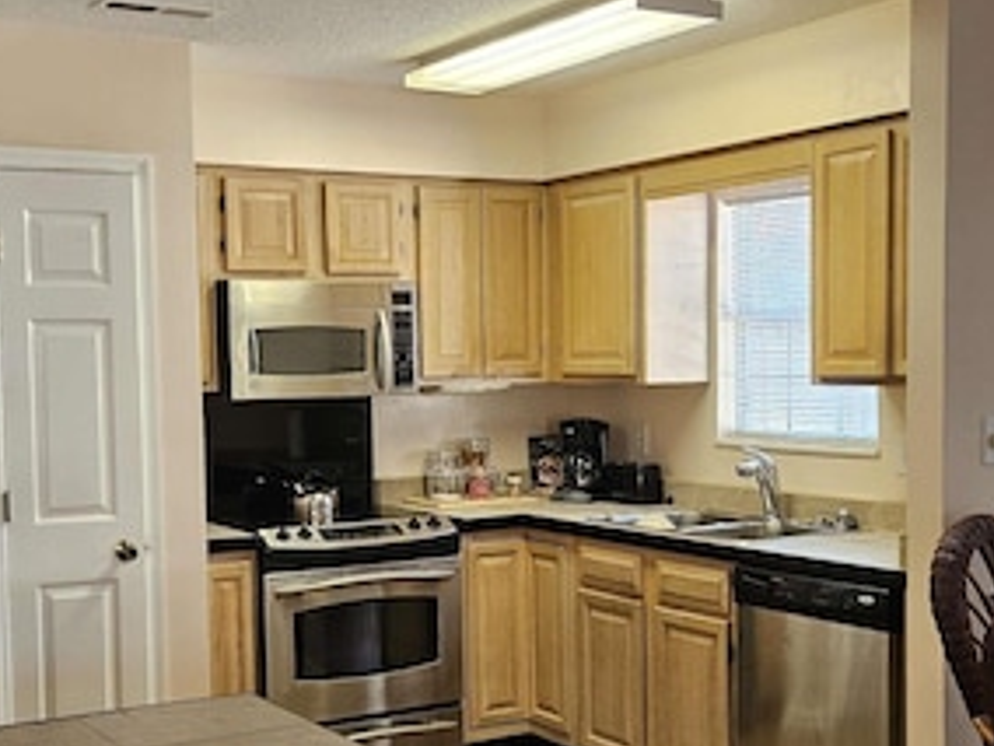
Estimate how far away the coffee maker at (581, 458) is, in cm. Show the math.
Edges: (585, 417), (585, 498)
Actual size ≈ 31.7 cm
Size in the image = 498 - 417 = 81 px
Focal length ≈ 1450 px
Depth = focal length × actual size / size in the image = 1450 × 31.7 / 81 = 567.5 cm
